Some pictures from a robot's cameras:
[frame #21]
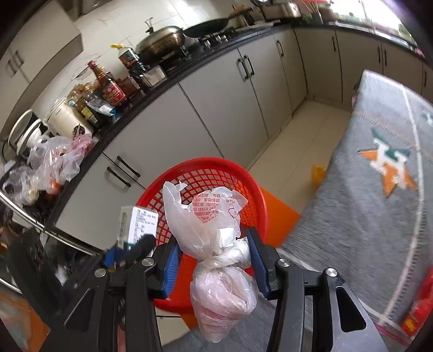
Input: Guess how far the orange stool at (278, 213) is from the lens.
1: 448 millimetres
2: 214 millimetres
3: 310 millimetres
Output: 3
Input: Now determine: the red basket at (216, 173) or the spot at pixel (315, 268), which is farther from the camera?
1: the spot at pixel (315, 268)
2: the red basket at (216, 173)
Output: 2
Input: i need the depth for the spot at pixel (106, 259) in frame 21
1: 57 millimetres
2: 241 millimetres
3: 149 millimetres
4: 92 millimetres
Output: 3
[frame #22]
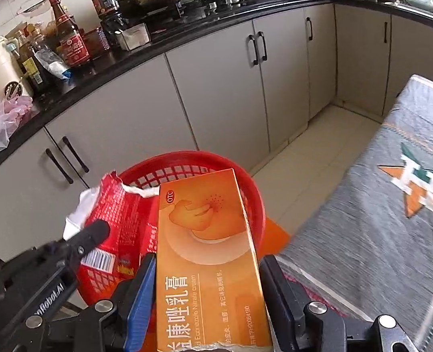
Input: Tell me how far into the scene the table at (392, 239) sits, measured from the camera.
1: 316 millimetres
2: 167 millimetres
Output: 2
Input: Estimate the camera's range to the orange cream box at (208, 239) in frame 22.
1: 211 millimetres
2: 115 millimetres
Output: 2
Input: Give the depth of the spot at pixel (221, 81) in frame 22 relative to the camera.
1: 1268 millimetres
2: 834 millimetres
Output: 2
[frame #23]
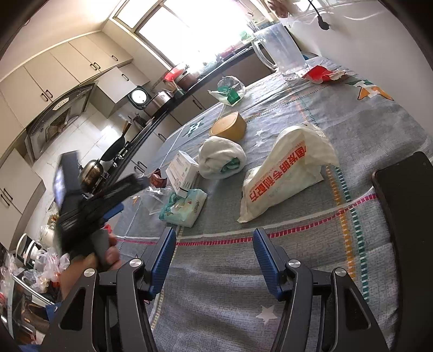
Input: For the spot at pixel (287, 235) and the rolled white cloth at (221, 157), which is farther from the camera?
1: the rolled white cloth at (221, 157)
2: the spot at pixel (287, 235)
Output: 1
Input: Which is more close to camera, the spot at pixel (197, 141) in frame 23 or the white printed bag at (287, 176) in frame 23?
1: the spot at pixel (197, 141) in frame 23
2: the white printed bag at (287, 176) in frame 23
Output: 2
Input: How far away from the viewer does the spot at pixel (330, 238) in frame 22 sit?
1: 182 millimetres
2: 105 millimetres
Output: 1
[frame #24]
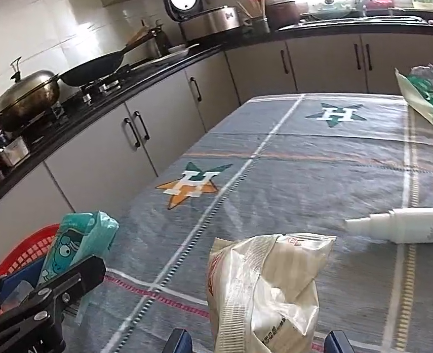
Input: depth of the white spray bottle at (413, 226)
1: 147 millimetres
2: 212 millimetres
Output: 2
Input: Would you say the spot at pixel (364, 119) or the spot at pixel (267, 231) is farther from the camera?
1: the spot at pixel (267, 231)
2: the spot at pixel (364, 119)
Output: 2
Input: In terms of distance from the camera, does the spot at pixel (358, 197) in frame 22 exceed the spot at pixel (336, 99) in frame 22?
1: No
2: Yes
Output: 1
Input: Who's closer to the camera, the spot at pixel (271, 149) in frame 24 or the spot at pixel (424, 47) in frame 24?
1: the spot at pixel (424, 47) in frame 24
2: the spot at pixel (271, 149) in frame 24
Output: 2
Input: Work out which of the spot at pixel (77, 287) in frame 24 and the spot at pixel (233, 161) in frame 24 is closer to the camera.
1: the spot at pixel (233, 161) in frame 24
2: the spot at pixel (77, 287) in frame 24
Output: 2
